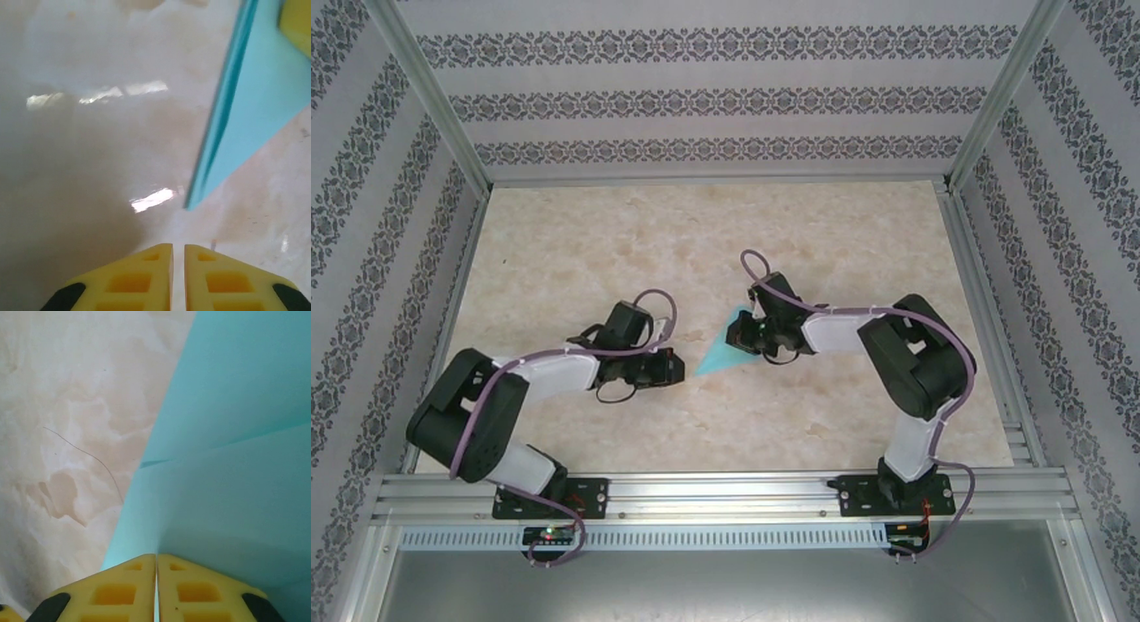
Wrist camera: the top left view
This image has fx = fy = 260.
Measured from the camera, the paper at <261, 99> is five inches away.
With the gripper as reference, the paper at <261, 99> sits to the right.
